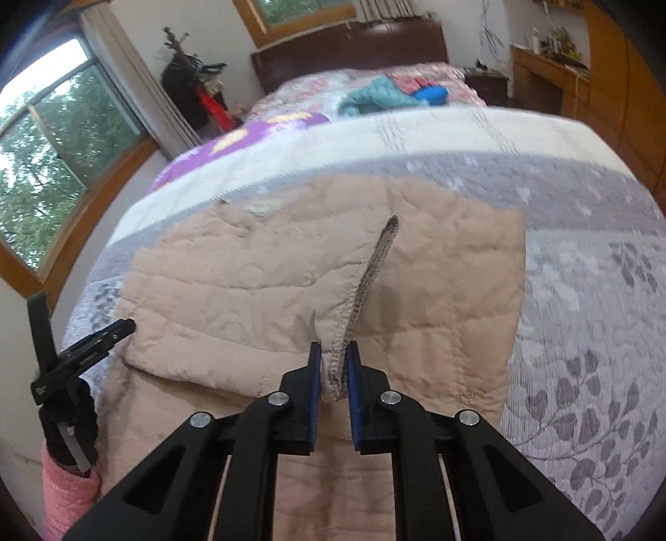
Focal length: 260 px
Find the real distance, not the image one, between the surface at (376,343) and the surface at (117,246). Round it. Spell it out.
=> seventy-nine centimetres
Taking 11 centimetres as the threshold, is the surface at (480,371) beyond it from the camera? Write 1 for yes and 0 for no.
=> 1
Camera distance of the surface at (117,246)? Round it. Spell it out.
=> fifty-six centimetres
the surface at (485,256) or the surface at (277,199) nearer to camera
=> the surface at (485,256)
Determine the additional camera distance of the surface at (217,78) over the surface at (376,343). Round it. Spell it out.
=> one hundred forty-two centimetres
